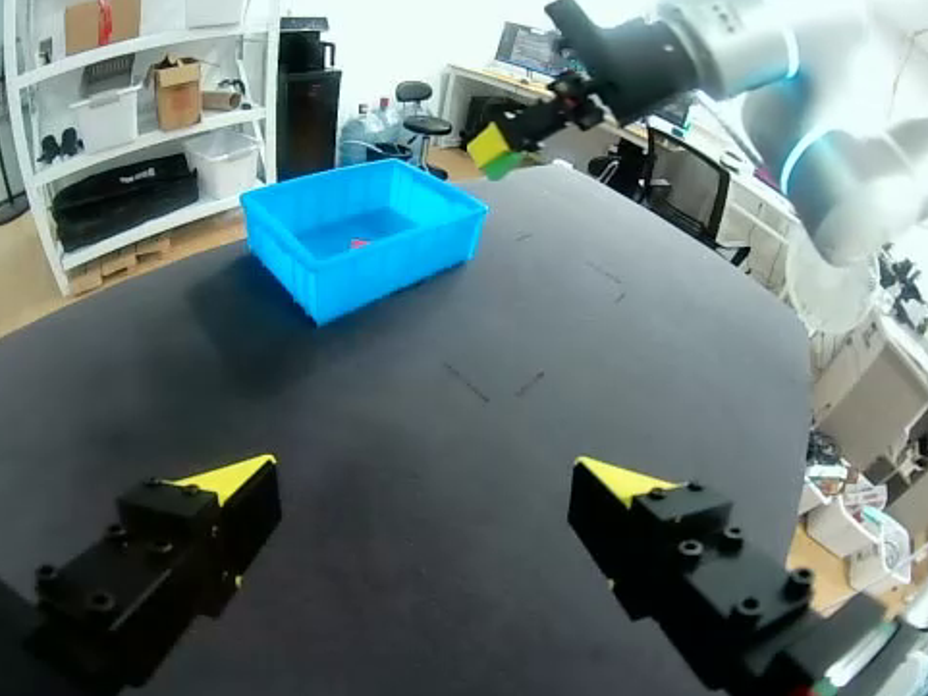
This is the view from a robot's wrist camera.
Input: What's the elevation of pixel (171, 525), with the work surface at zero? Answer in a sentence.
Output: Pixel (171, 525) is 18.0 cm above the work surface.
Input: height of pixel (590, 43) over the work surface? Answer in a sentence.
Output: Relative to the work surface, the height of pixel (590, 43) is 27.4 cm.
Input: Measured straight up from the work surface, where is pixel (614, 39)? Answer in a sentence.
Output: Relative to the work surface, the height of pixel (614, 39) is 28.3 cm.
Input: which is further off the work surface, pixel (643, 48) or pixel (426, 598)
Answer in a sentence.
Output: Of pixel (643, 48) and pixel (426, 598), pixel (643, 48) is higher.
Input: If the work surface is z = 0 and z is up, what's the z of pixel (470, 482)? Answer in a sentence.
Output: Relative to the work surface, the height of pixel (470, 482) is 0.0 cm.
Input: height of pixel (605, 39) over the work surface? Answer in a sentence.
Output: Relative to the work surface, the height of pixel (605, 39) is 28.1 cm.
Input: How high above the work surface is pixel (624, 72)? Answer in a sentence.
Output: Relative to the work surface, the height of pixel (624, 72) is 26.1 cm.
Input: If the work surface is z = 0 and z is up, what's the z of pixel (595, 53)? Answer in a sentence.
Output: Relative to the work surface, the height of pixel (595, 53) is 26.8 cm.
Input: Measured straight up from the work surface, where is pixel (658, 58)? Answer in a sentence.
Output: Relative to the work surface, the height of pixel (658, 58) is 28.1 cm.
